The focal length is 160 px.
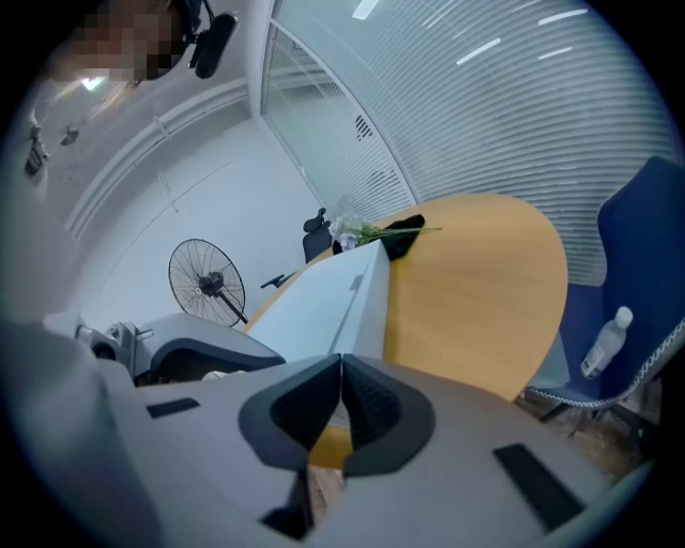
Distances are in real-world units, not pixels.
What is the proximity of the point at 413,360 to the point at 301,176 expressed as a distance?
1.95m

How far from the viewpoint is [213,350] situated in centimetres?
8.2

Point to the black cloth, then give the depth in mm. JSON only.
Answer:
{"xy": [404, 241], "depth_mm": 362}

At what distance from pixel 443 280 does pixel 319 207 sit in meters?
1.72

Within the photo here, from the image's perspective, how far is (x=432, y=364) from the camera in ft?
0.41

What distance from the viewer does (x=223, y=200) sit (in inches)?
55.93

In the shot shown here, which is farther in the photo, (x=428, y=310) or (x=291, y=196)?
(x=291, y=196)

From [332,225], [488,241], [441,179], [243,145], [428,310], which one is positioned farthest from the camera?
[243,145]

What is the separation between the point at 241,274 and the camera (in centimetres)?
158.2

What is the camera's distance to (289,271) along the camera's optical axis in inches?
68.71

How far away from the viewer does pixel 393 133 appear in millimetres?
591

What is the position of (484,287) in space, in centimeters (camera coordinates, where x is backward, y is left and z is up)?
(-15.7, -16.7, -1.7)

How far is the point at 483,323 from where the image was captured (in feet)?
0.41

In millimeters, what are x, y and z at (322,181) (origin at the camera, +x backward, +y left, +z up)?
(-1368, 206, 859)

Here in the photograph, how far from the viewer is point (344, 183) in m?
1.15

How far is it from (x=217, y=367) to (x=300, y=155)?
1.82 meters

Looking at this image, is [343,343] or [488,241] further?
[488,241]

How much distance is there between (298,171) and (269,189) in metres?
0.38
